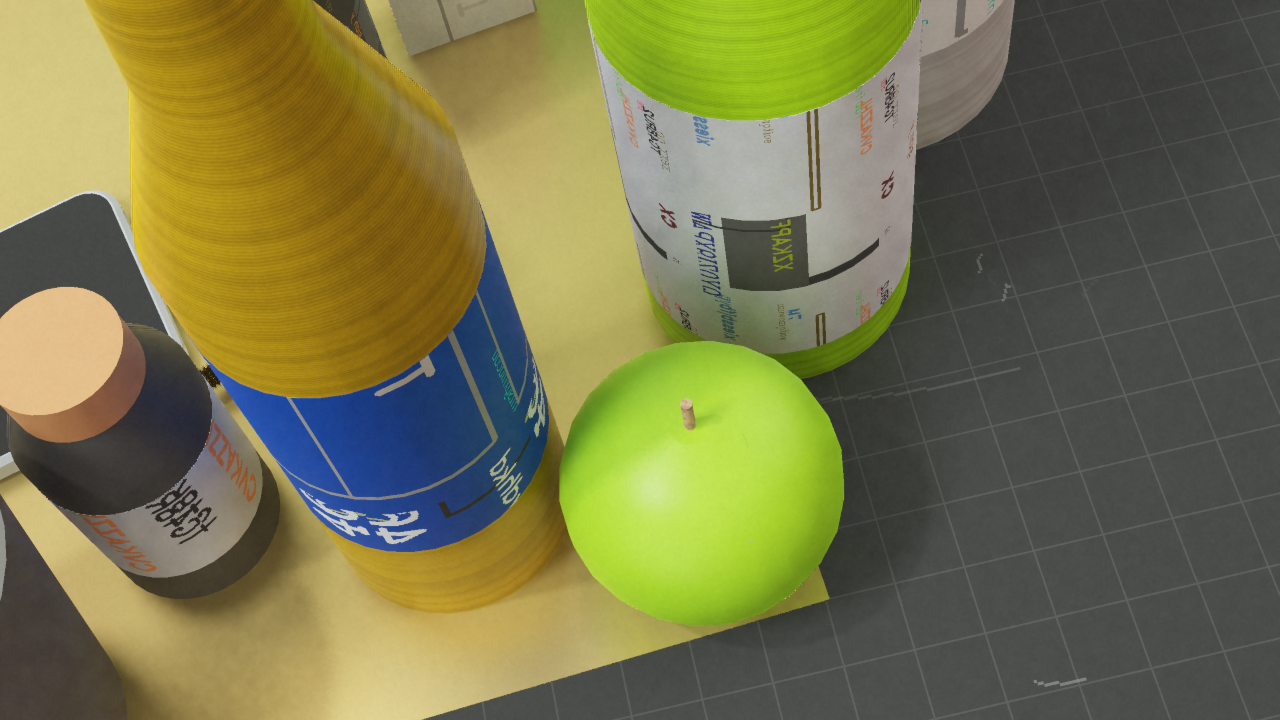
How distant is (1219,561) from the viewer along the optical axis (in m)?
0.403

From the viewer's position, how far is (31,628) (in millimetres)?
345

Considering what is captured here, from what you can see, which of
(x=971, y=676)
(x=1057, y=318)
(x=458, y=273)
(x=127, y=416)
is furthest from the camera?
(x=1057, y=318)

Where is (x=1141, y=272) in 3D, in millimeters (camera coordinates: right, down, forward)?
(126, -22, 441)

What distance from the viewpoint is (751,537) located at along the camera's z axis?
36.6 cm

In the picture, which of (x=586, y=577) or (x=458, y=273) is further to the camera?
(x=586, y=577)

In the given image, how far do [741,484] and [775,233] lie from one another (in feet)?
0.180

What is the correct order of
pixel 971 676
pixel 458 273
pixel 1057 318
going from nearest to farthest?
pixel 458 273
pixel 971 676
pixel 1057 318

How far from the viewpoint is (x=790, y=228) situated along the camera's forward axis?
0.375 meters

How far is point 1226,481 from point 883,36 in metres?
0.151

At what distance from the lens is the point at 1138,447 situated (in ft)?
1.373

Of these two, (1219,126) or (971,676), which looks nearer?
(971,676)

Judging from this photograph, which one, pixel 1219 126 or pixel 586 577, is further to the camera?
pixel 1219 126

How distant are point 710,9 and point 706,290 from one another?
3.84 inches

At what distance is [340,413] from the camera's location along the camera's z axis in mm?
323

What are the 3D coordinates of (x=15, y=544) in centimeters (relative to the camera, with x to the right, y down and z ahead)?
(-12.1, 3.6, 34.0)

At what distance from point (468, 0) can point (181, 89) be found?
0.236m

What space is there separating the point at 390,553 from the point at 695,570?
0.226 feet

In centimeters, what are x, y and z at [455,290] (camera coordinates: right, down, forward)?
(-3.3, -1.3, 31.5)

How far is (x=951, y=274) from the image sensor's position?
446 mm

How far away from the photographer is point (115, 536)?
1.285 feet

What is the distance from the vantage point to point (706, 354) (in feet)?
1.253

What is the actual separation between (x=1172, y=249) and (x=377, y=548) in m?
0.213
